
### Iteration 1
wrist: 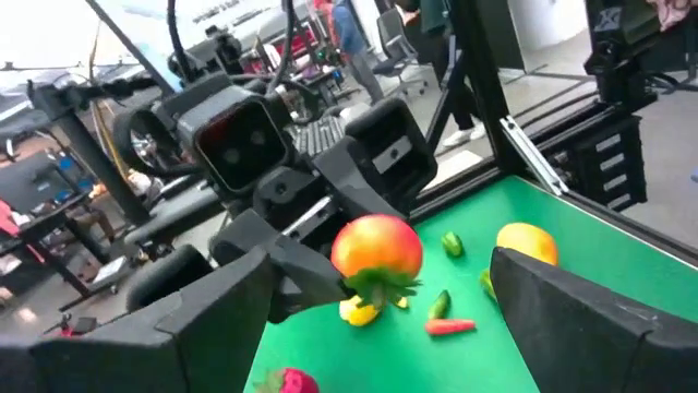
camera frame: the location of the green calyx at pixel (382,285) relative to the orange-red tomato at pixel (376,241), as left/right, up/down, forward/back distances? right by 0.2 centimetres; down by 1.6 centimetres; forward by 0.3 centimetres

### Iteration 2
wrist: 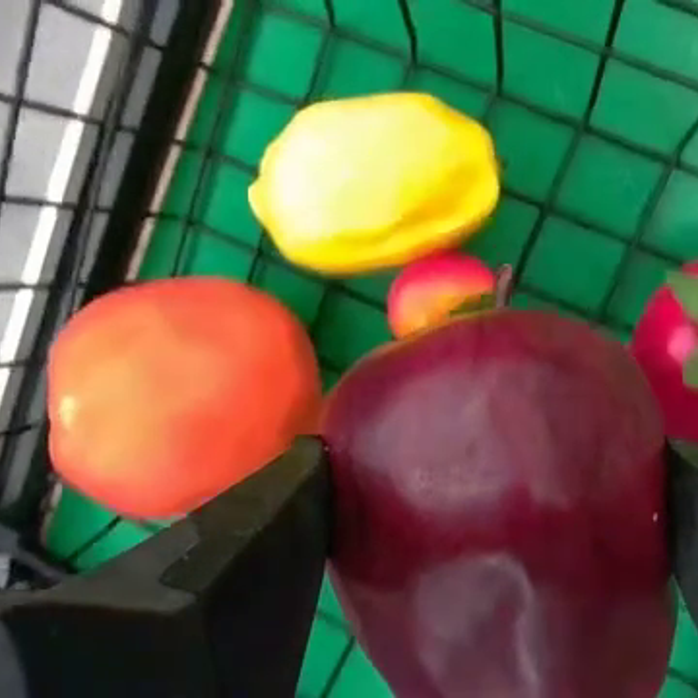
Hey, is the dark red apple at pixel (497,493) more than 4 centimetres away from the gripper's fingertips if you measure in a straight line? no
